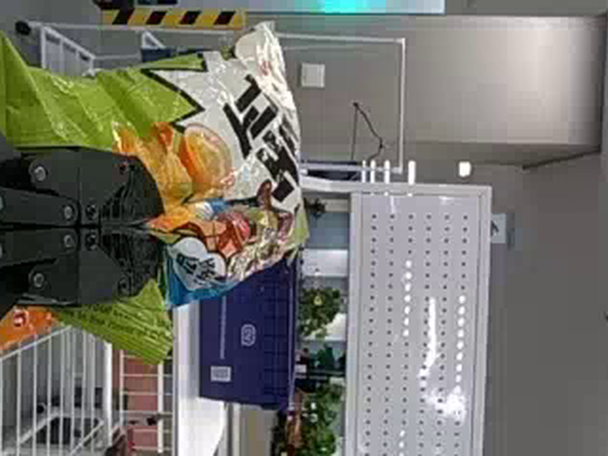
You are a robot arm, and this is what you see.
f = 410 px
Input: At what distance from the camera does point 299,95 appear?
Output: 2.18 m
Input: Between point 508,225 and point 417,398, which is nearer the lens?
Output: Point 417,398
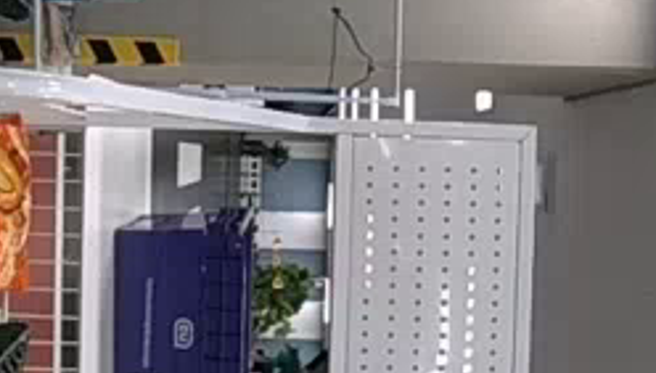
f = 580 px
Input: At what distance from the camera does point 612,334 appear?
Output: 2.63 m
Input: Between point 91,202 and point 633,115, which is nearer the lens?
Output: Point 91,202
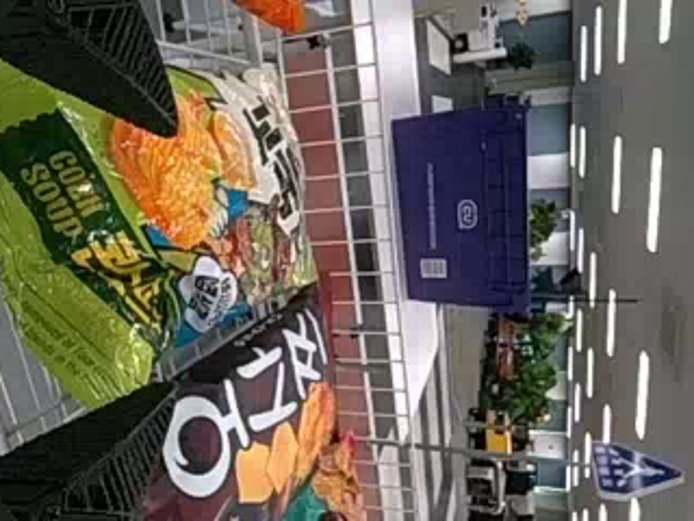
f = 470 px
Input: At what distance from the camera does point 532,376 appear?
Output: 9.77 m
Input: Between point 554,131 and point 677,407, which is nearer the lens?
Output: Point 677,407
